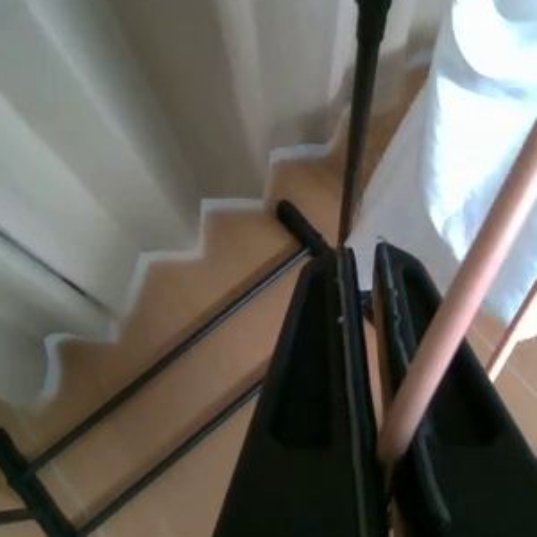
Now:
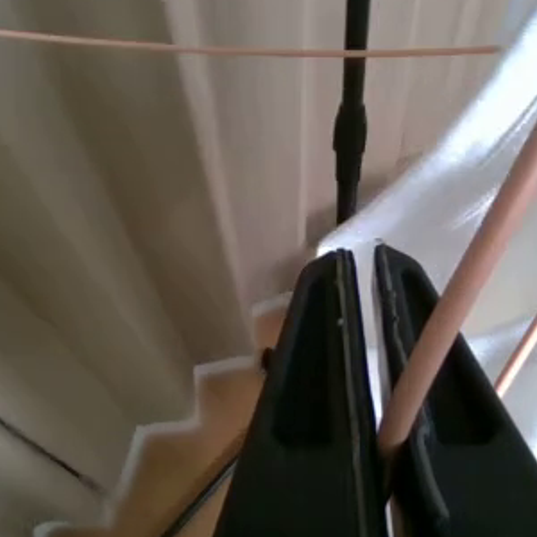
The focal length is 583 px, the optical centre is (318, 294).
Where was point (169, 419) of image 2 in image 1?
[179, 255]
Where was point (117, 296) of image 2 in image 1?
[127, 127]
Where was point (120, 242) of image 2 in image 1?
[134, 69]
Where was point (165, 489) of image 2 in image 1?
[169, 319]
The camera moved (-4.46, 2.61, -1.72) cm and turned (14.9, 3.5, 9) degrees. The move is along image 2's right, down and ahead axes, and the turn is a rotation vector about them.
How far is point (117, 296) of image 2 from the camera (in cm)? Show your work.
Match in image 1: (127, 127)
Lens distortion: small
With the camera's turn undone = (127, 127) rotated by (-14.9, -3.5, -9) degrees = (82, 314)
Disparity in x = 82 - 117 = -35 px
Pixels from centre = 82 - 318 = -236 px
Depth = (focal length * move right - pixels from centre * move ahead) / disparity = (583 * (-4.46) - (-236) * (-1.72)) / (-35) = (-2600.18 - 405.92) / (-35) = -3006.1 / (-35) = 85.9 cm
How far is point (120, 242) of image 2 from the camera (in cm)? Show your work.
Match in image 1: (134, 69)
Lens distortion: small
With the camera's turn undone = (134, 69) rotated by (-14.9, -3.5, -9) degrees = (85, 260)
Disparity in x = 85 - 120 = -35 px
Pixels from centre = 85 - 318 = -233 px
Depth = (focal length * move right - pixels from centre * move ahead) / disparity = (583 * (-4.46) - (-233) * (-1.72)) / (-35) = (-2600.18 - 400.76) / (-35) = -3000.94 / (-35) = 85.7 cm
